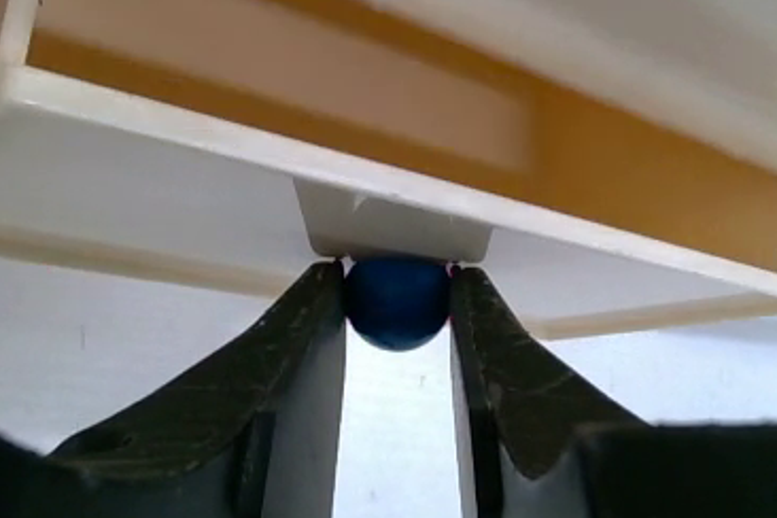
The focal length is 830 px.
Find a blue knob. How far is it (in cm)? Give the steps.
Location: (398, 294)
Edges: (396, 255), (396, 351)
Apparent size = 351 - 255 = 96 px
Actual size ≈ 1.7 cm
Depth = focal length * actual size / apparent size = 830 * 1.7 / 96 = 14.7 cm
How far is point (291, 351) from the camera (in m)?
0.101
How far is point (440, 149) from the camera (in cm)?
20.0
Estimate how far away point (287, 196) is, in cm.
11.3
